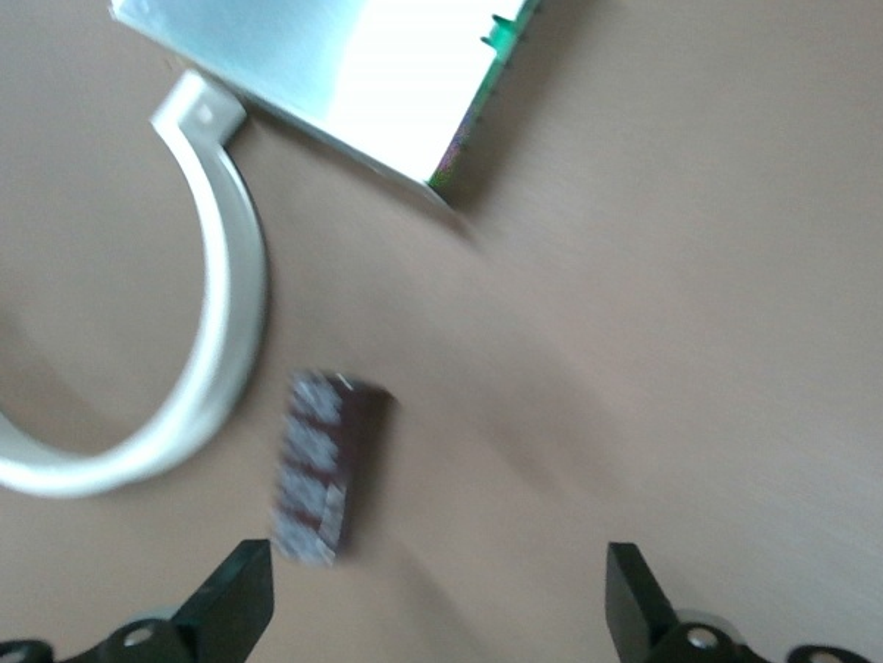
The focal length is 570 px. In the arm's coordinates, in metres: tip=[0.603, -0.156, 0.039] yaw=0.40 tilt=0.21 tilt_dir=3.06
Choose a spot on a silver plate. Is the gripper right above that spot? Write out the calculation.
Silver plate: pixel (338, 72)
Going straight down, the gripper lands at: (468, 529)
Gap right in the picture ~ -0.030 m
Gap up in the picture ~ 0.152 m
Picture right, in the arm's axes = (cos(yaw), sin(yaw)) = (cos(0.40), sin(0.40)) = (0.921, 0.389)
Picture up, in the arm's axes = (-sin(yaw), cos(yaw)) = (-0.389, 0.921)
Move = gap right * picture right + gap up * picture up = -0.030 * (0.921, 0.389) + 0.152 * (-0.389, 0.921) = (-0.087, 0.128) m
New position = tip + move = (0.603, -0.156) + (-0.087, 0.128) = (0.516, -0.028) m
Length of the move = sqrt((-0.087)**2 + 0.128**2) = 0.155 m
Lined up (within 0.02 m)? 0.155 >= 0.02, so no
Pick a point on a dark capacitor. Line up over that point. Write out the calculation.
Dark capacitor: pixel (323, 462)
Going straight down, the gripper lands at: (468, 529)
Gap right in the picture ~ -0.043 m
Gap up in the picture ~ 0.028 m
Picture right, in the arm's axes = (cos(yaw), sin(yaw)) = (cos(0.40), sin(0.40)) = (0.921, 0.389)
Picture up, in the arm's axes = (-sin(yaw), cos(yaw)) = (-0.389, 0.921)
Move = gap right * picture right + gap up * picture up = -0.043 * (0.921, 0.389) + 0.028 * (-0.389, 0.921) = (-0.050, 0.009) m
New position = tip + move = (0.603, -0.156) + (-0.050, 0.009) = (0.553, -0.147) m
Length of the move = sqrt((-0.050)**2 + 0.009**2) = 0.051 m
Already lined up (within 0.02 m)? 0.051 >= 0.02, so no
